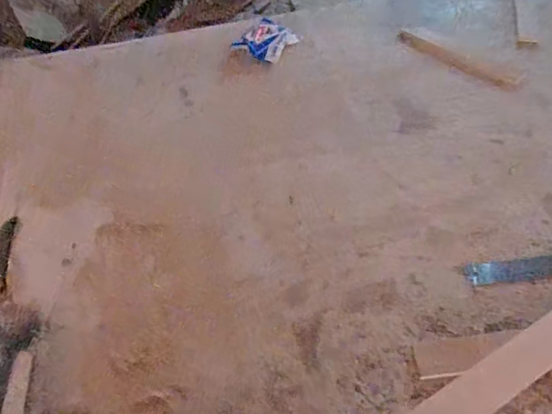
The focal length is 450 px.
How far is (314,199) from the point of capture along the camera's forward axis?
883mm

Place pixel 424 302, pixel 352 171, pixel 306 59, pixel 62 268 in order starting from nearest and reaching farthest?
pixel 424 302, pixel 62 268, pixel 352 171, pixel 306 59

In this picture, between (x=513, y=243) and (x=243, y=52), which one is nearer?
(x=513, y=243)

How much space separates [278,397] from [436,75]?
824 mm

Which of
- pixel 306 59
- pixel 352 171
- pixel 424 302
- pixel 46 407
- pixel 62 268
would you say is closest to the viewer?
pixel 46 407

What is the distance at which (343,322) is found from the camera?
28.10 inches

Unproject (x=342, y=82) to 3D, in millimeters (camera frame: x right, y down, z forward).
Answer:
(161, -300, 1091)

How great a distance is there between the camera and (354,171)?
92.4 centimetres

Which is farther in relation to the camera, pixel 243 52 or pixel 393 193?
pixel 243 52

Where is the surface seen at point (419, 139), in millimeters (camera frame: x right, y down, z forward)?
(307, -144, 967)

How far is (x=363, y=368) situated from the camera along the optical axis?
0.67m

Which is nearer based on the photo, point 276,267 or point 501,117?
point 276,267

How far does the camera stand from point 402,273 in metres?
0.77

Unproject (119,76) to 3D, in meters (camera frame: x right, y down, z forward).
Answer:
(-0.382, -0.319, 1.101)

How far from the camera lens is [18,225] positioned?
852 millimetres

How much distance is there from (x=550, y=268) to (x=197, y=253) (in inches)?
23.83

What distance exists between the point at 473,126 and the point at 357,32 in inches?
16.81

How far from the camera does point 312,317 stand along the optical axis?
0.73 m

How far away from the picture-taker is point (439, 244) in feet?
2.63

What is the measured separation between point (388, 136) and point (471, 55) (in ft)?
1.14

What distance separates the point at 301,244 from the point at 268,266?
0.07 m

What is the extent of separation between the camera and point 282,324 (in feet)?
2.37

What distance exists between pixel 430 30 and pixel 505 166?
0.49m
